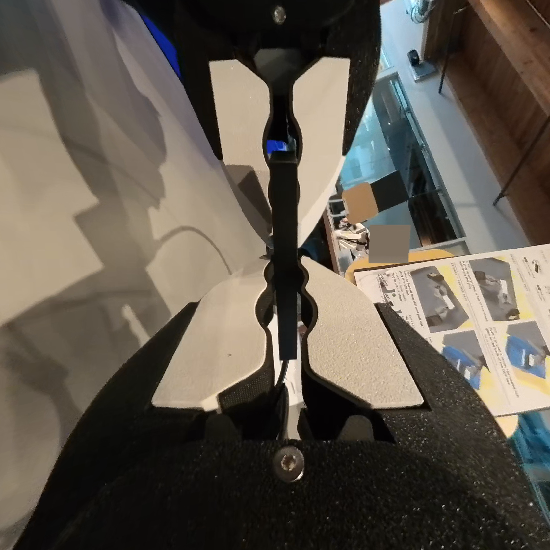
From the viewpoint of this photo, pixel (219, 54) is 12.3 cm away.
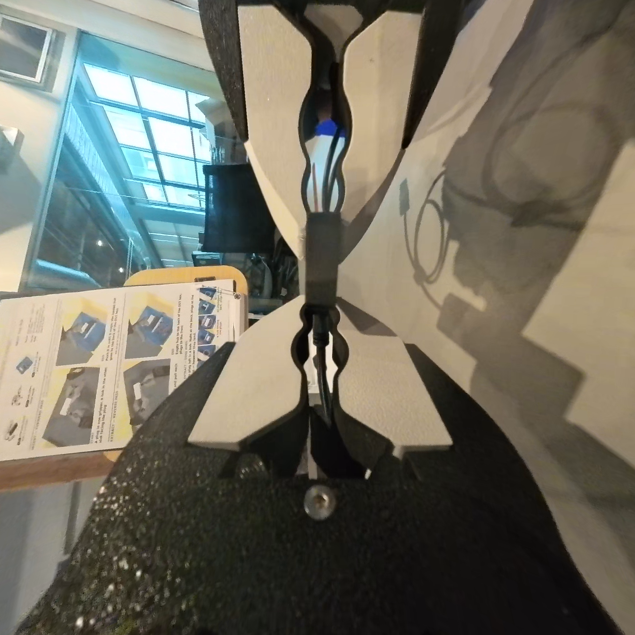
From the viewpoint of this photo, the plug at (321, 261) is 8.8 cm away.
